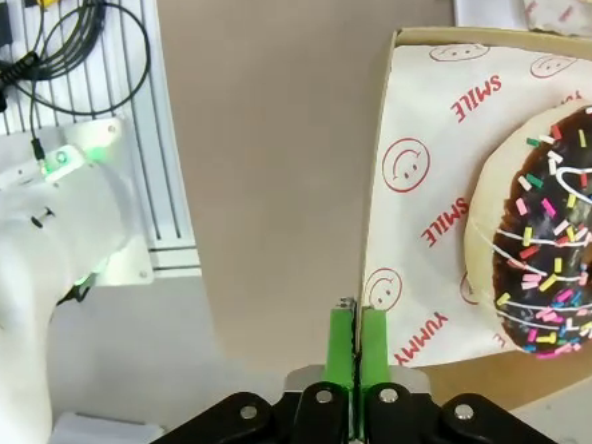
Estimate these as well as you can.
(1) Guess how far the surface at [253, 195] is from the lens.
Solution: The camera is 0.476 meters from the surface at [253, 195].
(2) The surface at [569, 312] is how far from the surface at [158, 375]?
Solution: Looks like 1.823 meters.
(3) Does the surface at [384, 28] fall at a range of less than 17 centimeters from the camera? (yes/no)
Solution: no
